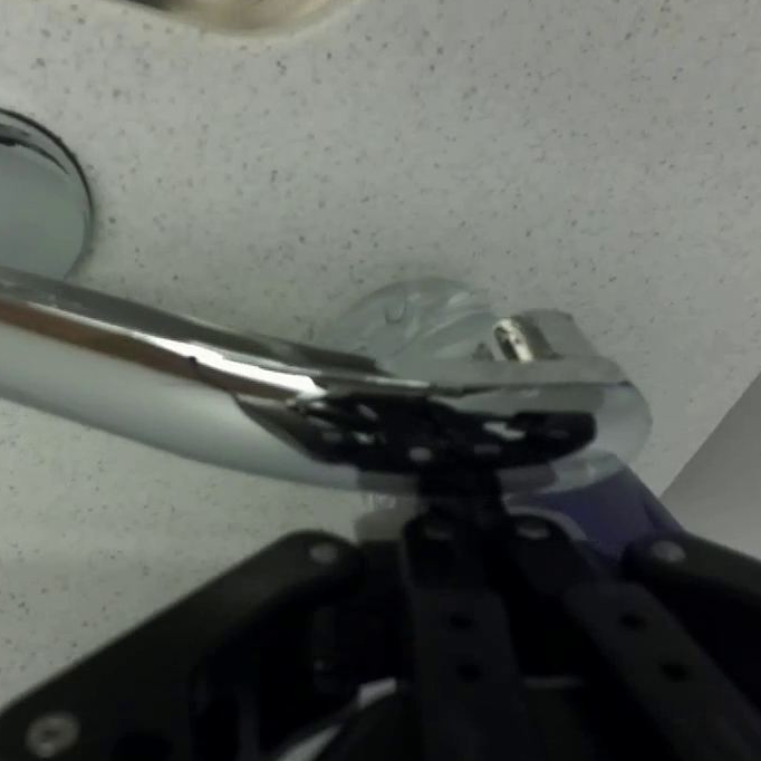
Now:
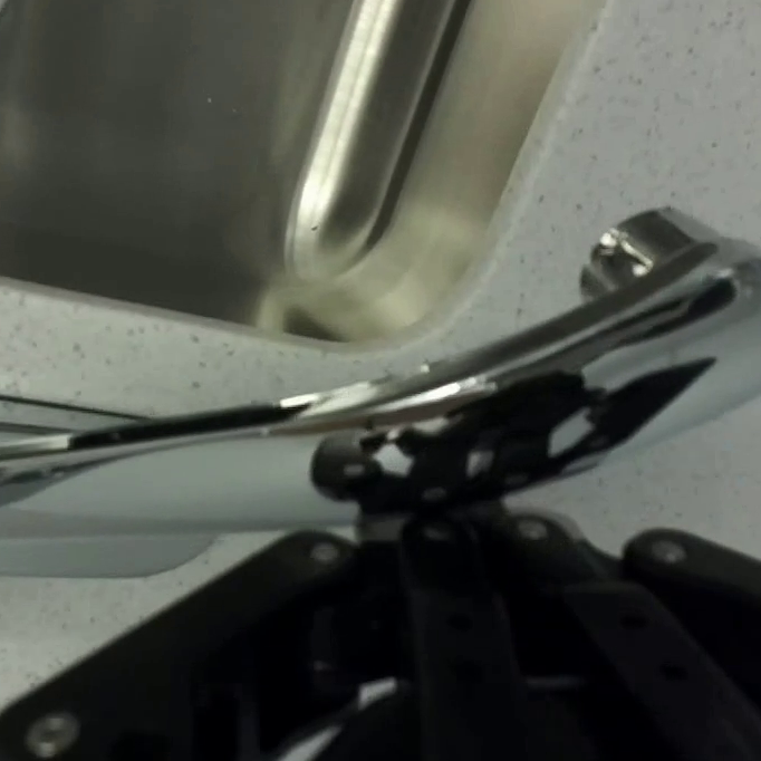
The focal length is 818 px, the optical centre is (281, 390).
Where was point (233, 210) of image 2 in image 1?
out of view
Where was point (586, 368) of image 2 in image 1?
moved
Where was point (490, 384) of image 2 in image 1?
moved
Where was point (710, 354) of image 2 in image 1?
moved
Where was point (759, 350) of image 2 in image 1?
moved
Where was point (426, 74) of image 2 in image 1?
out of view
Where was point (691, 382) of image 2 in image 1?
moved
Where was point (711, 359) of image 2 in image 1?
moved
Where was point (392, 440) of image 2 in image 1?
moved
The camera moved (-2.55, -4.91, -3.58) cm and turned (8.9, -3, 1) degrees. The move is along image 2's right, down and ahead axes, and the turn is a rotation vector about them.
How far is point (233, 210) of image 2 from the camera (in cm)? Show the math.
In image 1: out of view, so can't triangulate
Depth ~ 38.5 cm
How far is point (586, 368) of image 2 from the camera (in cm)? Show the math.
In image 1: it moved, so can't triangulate
Depth ~ 11.7 cm
